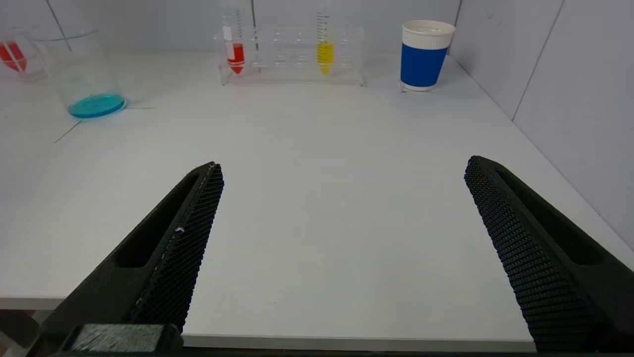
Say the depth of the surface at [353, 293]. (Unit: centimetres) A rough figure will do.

Approximately 24 cm.

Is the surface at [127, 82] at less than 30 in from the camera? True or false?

true

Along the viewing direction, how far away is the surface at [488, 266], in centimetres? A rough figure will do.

The depth is 26 cm.

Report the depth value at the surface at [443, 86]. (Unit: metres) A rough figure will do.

Depth: 0.54 m.

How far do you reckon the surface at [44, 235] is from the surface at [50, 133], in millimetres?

~207 mm

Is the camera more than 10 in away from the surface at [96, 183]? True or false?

true

